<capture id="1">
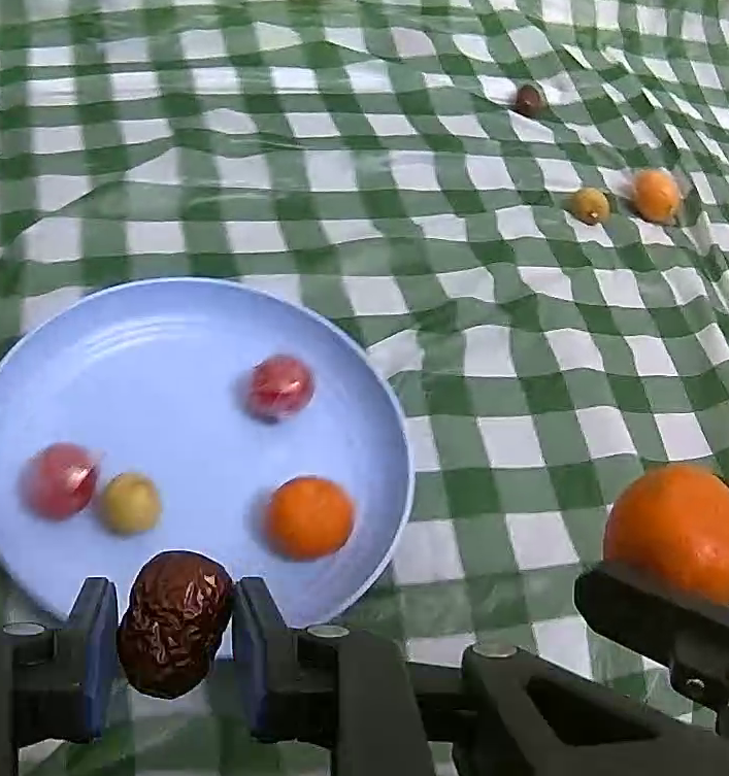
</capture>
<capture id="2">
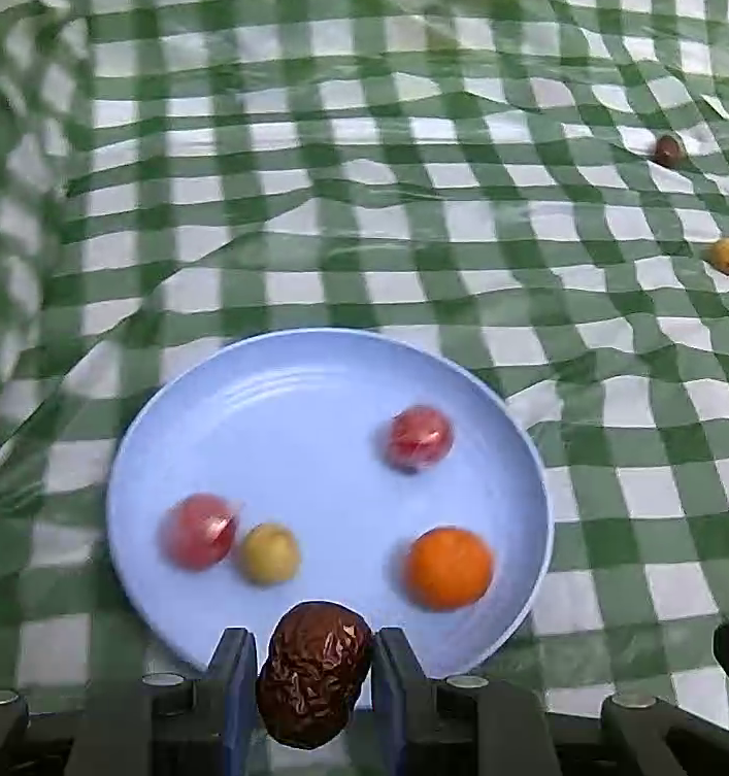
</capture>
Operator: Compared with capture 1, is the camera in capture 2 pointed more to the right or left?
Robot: Left
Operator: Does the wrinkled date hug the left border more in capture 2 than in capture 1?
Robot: No
